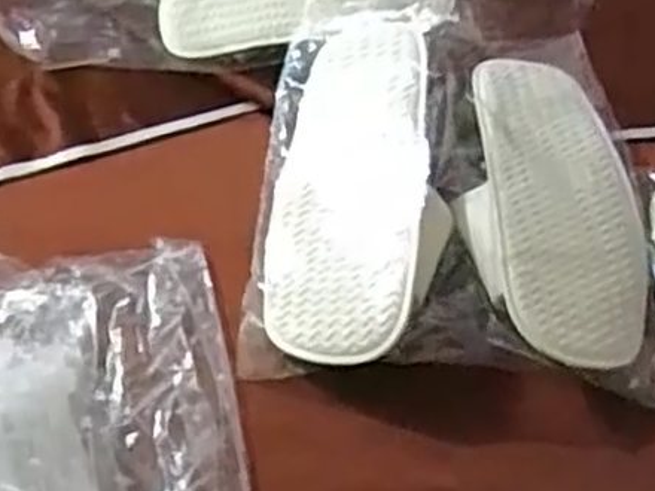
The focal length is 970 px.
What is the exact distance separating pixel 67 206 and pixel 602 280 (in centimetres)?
38.2

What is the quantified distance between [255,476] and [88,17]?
14.60 inches

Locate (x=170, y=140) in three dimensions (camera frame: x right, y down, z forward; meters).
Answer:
(-0.120, -0.080, 0.747)

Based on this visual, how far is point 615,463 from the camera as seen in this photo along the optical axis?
61.1 centimetres

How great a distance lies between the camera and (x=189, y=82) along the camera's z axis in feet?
2.477

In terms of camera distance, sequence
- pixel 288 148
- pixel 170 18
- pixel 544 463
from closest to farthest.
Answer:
pixel 544 463, pixel 288 148, pixel 170 18

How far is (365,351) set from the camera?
0.596 metres

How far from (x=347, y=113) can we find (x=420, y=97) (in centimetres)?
5.4

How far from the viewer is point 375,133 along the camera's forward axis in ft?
2.189

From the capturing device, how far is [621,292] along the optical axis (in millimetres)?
640

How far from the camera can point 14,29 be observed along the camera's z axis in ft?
2.339

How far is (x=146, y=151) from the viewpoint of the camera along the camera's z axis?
0.739 meters

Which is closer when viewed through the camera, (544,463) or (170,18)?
(544,463)

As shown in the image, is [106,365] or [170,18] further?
[170,18]

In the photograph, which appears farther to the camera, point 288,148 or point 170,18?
point 170,18

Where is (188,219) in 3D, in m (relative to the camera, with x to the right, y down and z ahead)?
(-0.106, -0.020, 0.739)

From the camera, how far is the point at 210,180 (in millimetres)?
746

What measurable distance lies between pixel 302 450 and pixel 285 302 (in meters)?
0.094

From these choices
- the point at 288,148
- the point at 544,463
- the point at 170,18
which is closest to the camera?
the point at 544,463

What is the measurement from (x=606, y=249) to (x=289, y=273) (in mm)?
212

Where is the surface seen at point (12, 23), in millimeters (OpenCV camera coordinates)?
(-231, -163, 718)

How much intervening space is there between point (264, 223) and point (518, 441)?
0.726 ft

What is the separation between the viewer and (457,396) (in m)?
0.617
